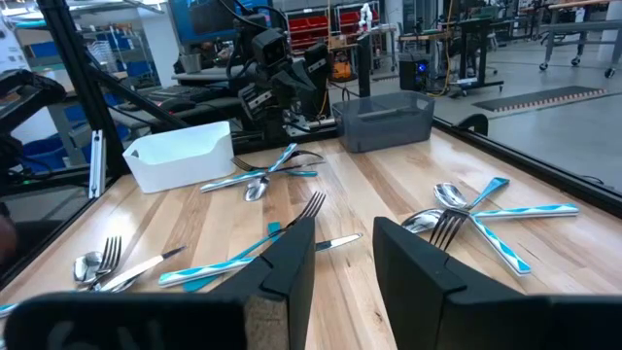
If the gripper was sweeping leftward in the camera view to line up with the teal-and-white striped handle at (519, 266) and stopped now, which describes its error, overshot or stopped short?
=> Overshot.
Swinging the camera right or left would put the teal-and-white striped handle farther from the centre of view. Which is it?
=> Left.
